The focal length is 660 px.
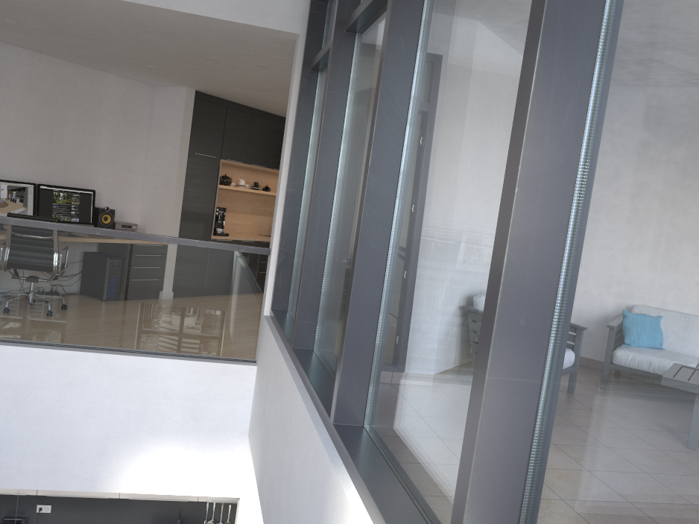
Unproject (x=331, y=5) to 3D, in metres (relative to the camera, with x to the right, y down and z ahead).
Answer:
(-0.13, -1.80, 4.63)

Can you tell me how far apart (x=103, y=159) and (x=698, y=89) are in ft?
26.1

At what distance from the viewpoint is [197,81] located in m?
7.68

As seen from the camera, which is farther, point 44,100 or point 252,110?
point 252,110

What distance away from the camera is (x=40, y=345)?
4.78m

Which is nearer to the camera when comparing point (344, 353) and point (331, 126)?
point (344, 353)

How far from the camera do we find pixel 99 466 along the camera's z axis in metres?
4.88

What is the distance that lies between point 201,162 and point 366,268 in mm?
6564

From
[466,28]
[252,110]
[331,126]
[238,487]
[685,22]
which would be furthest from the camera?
[252,110]

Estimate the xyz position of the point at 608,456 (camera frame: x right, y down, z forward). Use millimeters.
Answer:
(437, 329, 1124)

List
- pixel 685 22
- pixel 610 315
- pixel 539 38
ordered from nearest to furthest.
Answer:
pixel 685 22, pixel 610 315, pixel 539 38

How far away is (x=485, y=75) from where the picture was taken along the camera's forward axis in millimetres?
1826

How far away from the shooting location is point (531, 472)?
1353 millimetres

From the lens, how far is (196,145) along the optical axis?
8511mm

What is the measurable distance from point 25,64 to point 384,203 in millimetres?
6123

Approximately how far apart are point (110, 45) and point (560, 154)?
587 centimetres

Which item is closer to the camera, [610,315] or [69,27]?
[610,315]

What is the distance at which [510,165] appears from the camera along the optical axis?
4.36 feet

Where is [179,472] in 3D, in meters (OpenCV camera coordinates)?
(-1.29, 1.60, 5.01)

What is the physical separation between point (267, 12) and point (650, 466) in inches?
175

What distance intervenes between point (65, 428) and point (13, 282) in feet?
3.70

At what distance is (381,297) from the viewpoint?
2550 millimetres

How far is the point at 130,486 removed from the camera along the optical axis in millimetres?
4944
